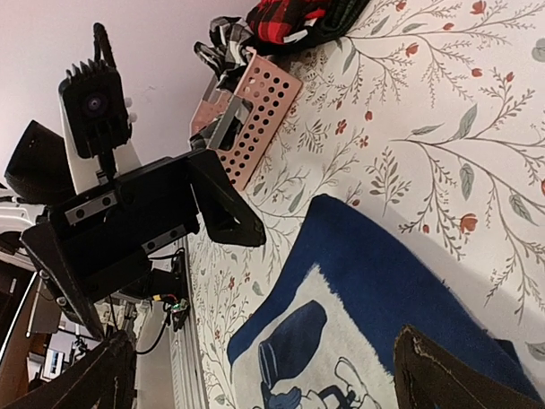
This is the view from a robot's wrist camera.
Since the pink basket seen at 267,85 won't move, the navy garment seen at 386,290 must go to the left in the image to meet it.
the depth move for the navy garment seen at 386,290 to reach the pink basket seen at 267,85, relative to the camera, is farther
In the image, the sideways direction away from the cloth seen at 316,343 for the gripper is left.
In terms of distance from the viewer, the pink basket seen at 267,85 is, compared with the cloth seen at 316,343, farther.
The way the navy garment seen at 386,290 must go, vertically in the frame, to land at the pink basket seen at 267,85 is up.
